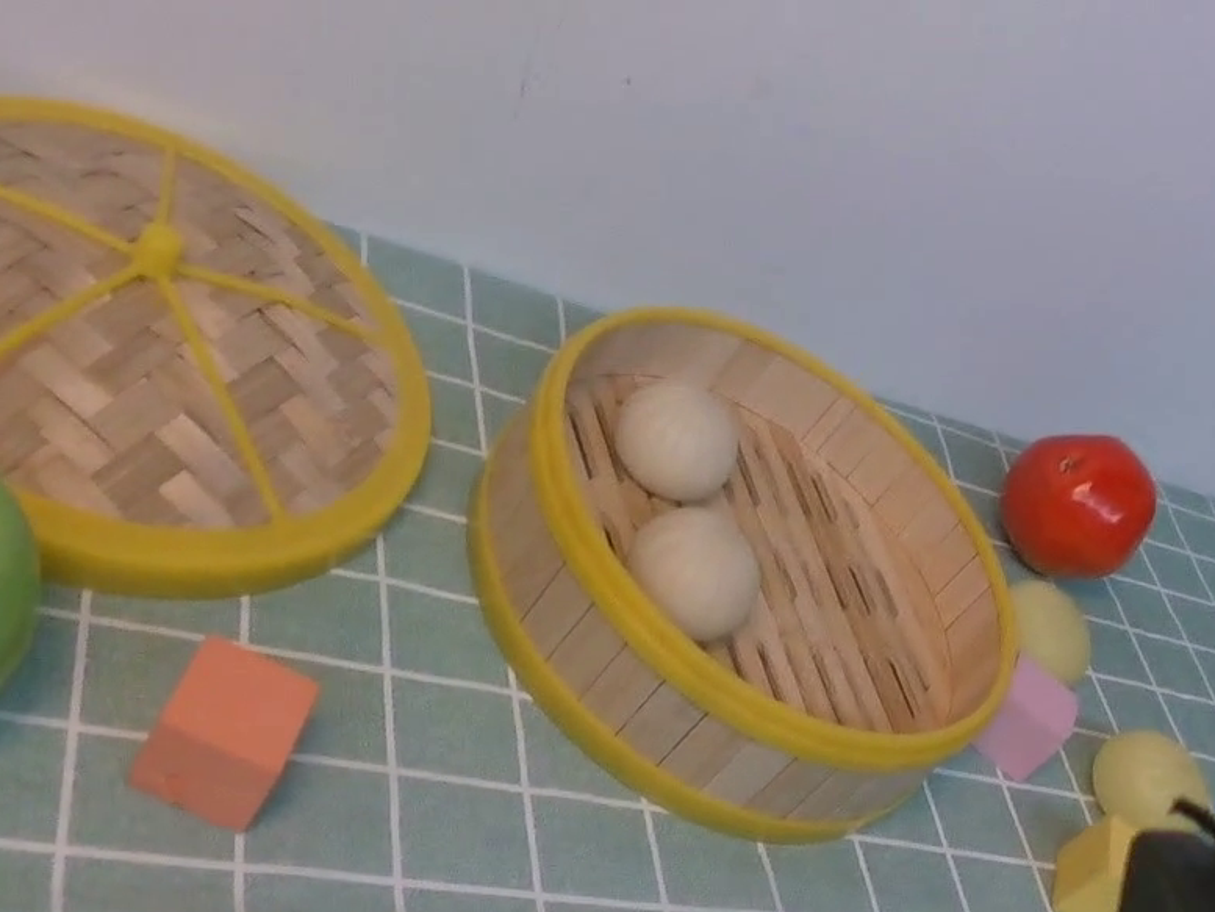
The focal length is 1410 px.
| farther item, the yellow-rimmed woven bamboo lid vs the matte orange cube | The yellow-rimmed woven bamboo lid |
| the matte orange cube real width | 0.035 m |
| Distance (the matte orange cube at 211,761, the yellow-rimmed woven bamboo lid at 52,291) | 0.173 m |
